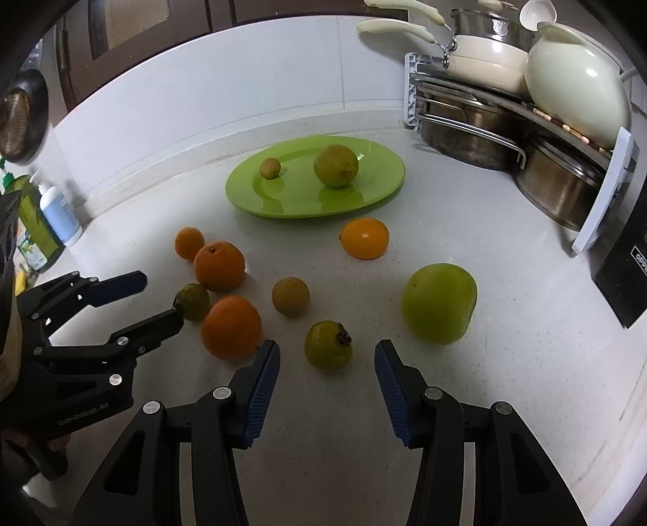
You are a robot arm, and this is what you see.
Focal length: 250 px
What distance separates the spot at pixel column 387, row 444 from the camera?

Around 11.3cm

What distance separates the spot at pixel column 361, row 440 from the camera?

Around 11.7cm

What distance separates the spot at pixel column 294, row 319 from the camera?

Around 17.2cm

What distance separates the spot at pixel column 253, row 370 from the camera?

Around 9.2cm

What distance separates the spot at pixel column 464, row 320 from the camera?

Around 12.1cm

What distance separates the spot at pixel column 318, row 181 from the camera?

Around 28.5cm

